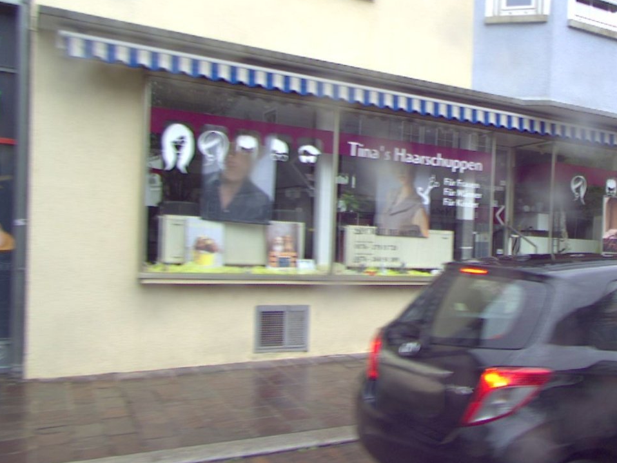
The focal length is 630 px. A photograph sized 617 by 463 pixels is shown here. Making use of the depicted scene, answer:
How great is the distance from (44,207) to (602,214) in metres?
7.72

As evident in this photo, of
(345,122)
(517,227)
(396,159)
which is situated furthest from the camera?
(517,227)

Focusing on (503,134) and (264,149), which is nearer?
(264,149)

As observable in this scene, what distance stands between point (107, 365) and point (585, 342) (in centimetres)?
535

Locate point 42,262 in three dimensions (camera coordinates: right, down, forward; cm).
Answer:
(-258, 30, 674)

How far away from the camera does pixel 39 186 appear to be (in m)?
6.72

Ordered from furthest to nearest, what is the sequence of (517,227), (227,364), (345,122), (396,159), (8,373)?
(517,227)
(345,122)
(396,159)
(227,364)
(8,373)

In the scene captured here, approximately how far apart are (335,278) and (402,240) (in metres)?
1.14

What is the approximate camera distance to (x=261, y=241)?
7625mm

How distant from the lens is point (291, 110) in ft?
28.1

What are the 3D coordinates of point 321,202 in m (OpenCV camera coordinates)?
(0.18, -0.34, 7.91)

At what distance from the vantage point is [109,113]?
22.8ft

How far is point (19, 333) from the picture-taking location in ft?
21.7

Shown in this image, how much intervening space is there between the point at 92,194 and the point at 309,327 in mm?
2791

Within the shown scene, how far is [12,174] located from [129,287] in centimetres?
149

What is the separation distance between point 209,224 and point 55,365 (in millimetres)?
2057

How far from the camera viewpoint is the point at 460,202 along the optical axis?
8.76 meters

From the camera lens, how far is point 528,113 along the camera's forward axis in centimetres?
852

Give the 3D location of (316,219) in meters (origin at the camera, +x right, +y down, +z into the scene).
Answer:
(0.13, -0.14, 7.92)

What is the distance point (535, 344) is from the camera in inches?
112

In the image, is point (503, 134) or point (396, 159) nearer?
point (396, 159)

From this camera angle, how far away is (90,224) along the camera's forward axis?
690cm

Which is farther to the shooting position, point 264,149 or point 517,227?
point 517,227
